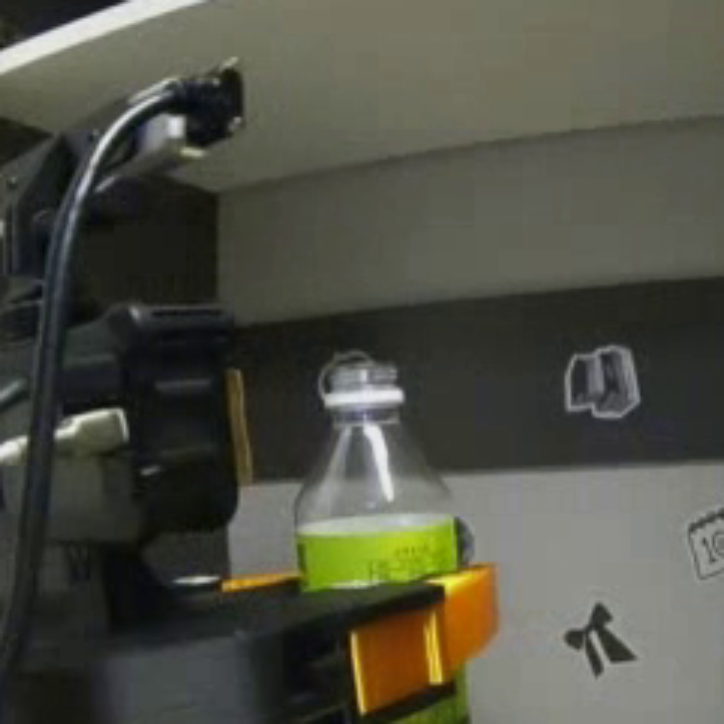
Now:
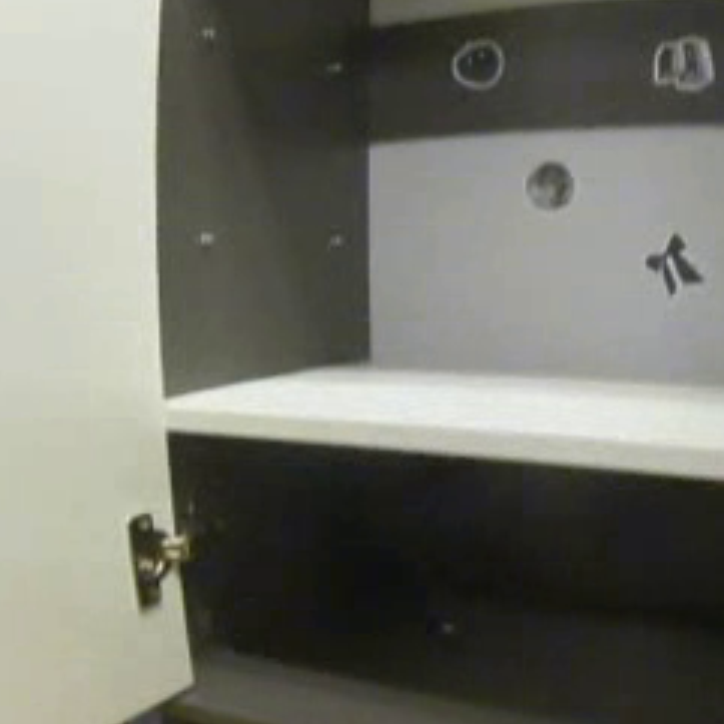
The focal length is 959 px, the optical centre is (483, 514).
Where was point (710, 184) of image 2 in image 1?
[638, 539]
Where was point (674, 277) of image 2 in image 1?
[600, 657]
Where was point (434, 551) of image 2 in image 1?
out of view
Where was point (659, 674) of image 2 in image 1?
out of view
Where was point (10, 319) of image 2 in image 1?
out of view
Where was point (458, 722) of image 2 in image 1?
out of view
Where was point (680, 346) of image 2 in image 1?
out of view
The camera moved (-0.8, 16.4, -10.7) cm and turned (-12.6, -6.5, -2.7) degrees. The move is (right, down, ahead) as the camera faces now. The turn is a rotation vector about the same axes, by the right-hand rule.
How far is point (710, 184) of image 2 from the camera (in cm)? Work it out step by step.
Same point in image 1: (638, 539)
Lens distortion: too large to triangulate
Depth ≈ 61.3 cm
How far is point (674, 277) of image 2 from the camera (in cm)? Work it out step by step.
Same point in image 1: (600, 657)
Lens distortion: too large to triangulate
Depth ≈ 64.3 cm
